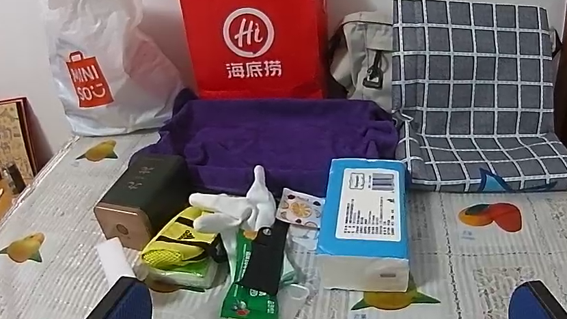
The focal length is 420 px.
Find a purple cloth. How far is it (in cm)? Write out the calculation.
Location: (221, 138)
Edge pixels: (153, 145), (395, 149)
Apparent size = √((395 − 153)² + (149 − 145)²) = 242 px
True size ≈ 36.4 cm
Depth = focal length × true size / apparent size = 420 × 36.4 / 242 = 63.2 cm
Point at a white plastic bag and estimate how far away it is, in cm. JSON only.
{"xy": [115, 79], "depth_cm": 62.0}
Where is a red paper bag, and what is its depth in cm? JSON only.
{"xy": [252, 11], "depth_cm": 63.4}
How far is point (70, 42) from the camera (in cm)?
57.8
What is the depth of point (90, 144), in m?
0.69
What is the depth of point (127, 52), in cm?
60.8
